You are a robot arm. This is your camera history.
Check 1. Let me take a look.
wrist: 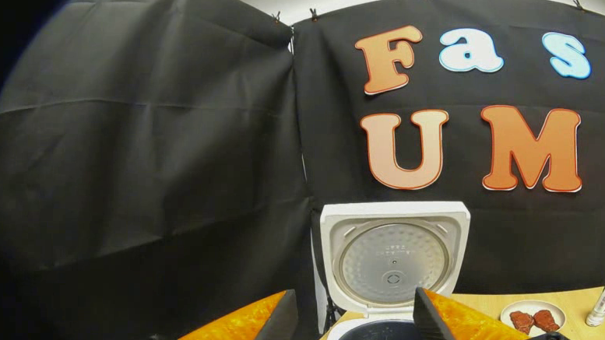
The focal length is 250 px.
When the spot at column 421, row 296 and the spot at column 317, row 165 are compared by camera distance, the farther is the spot at column 317, row 165.
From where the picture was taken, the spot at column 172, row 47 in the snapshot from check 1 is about 602 millimeters away.
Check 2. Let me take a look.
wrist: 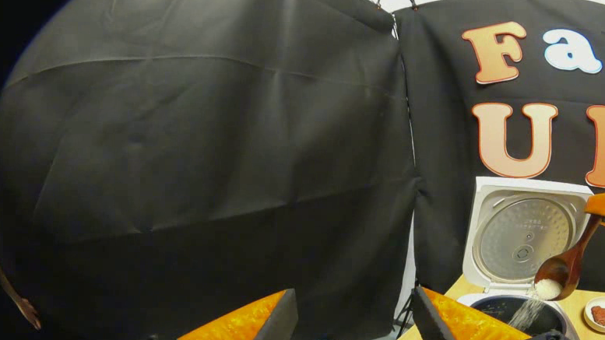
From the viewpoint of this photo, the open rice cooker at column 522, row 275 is 298 millimeters away.
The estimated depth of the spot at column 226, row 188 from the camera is 528 millimeters.
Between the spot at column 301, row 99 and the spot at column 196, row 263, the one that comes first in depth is the spot at column 196, row 263.
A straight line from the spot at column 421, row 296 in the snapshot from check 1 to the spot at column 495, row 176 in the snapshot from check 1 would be 733 millimeters long.
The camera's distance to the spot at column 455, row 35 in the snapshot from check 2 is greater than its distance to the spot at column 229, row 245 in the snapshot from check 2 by 263 millimeters.
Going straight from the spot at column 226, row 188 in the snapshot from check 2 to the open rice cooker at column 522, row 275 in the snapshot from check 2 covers 655 millimeters.
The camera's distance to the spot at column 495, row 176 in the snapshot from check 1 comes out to 612 millimeters.
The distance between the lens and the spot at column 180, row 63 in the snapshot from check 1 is 635 millimeters.
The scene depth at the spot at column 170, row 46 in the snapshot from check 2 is 426 millimeters.
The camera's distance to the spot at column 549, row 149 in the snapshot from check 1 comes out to 488 millimeters.
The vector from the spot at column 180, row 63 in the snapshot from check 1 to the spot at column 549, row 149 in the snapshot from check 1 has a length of 1184 millimeters.
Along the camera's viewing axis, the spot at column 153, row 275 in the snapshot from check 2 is 426 millimeters out.
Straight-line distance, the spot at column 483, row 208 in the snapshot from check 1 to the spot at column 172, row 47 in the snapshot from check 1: 1142 millimeters.
